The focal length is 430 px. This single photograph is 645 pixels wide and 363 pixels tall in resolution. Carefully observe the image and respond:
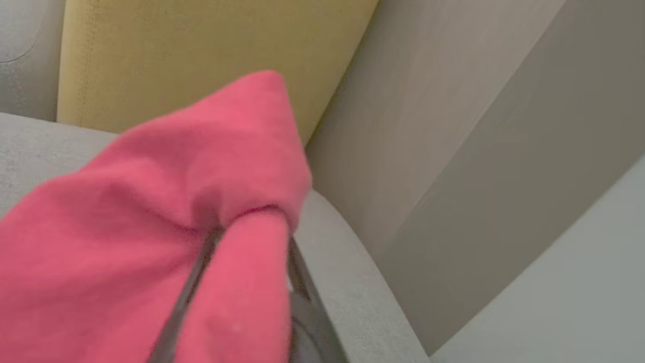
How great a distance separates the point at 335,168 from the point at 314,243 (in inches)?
7.68

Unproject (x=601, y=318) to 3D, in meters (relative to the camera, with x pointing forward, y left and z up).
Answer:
(0.533, -0.312, -0.155)

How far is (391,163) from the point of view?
0.47 meters

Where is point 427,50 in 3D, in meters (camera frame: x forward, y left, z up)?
(0.456, -0.101, 0.129)

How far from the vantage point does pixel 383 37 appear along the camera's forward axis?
0.51m

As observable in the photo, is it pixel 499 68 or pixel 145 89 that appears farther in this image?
pixel 145 89

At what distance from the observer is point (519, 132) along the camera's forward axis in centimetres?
42.2

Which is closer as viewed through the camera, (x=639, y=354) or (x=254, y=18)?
(x=254, y=18)

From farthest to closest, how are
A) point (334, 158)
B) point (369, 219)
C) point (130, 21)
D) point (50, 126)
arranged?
point (334, 158) → point (369, 219) → point (130, 21) → point (50, 126)

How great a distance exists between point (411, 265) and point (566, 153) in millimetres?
187

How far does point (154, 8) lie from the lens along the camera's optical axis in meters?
0.38

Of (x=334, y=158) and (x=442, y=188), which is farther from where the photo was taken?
(x=334, y=158)

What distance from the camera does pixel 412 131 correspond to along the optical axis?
45.6 cm

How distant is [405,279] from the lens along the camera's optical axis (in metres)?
0.52

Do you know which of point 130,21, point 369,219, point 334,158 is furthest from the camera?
point 334,158

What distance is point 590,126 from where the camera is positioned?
459mm

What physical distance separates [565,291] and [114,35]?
1.936ft

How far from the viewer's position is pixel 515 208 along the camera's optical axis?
1.662ft

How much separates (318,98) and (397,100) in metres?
0.09

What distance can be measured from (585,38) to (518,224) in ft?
0.73

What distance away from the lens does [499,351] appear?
62.0 cm

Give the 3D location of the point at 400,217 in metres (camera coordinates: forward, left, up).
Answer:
(0.454, -0.077, -0.037)

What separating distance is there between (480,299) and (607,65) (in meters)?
0.35
